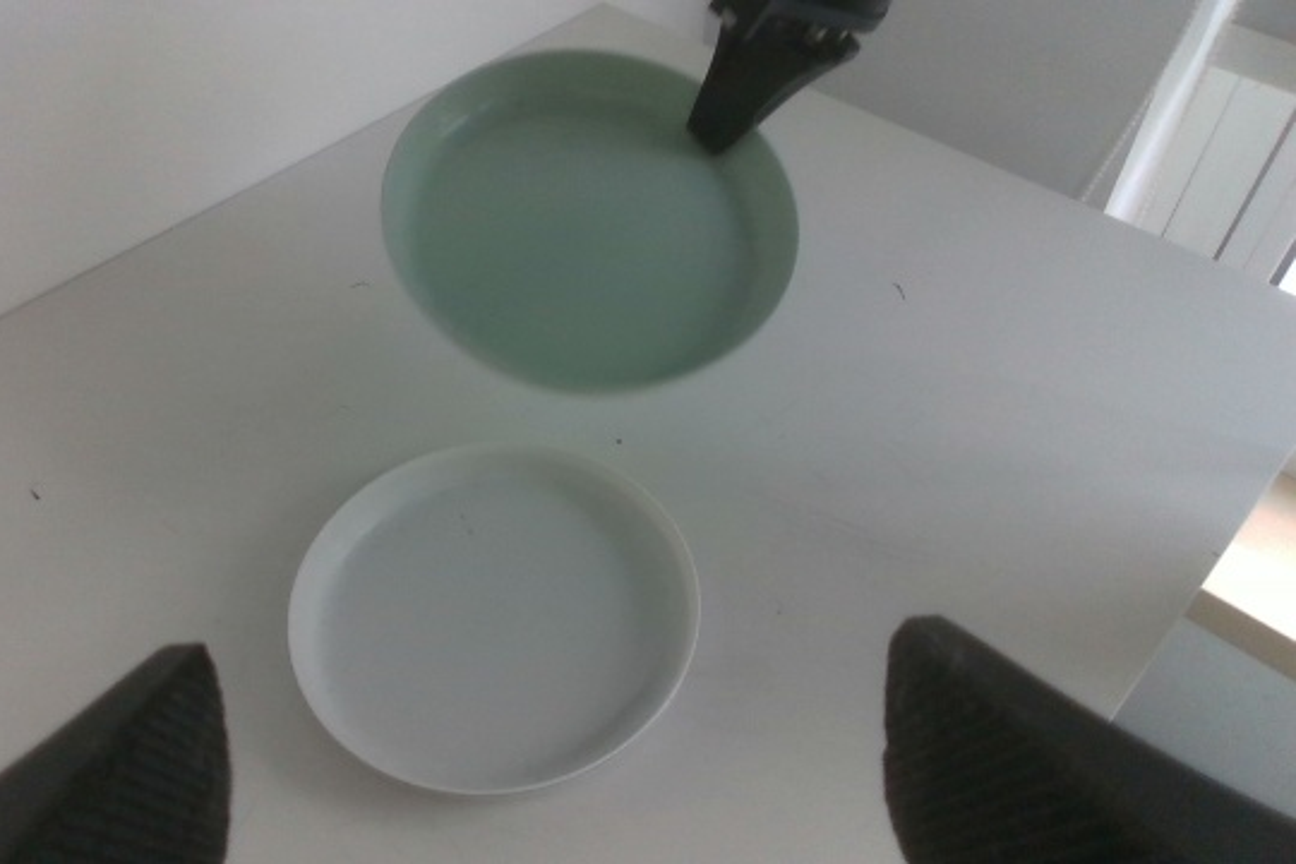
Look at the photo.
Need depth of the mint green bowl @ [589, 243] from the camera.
471 mm, roughly.

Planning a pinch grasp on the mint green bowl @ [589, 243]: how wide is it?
176 mm or so.

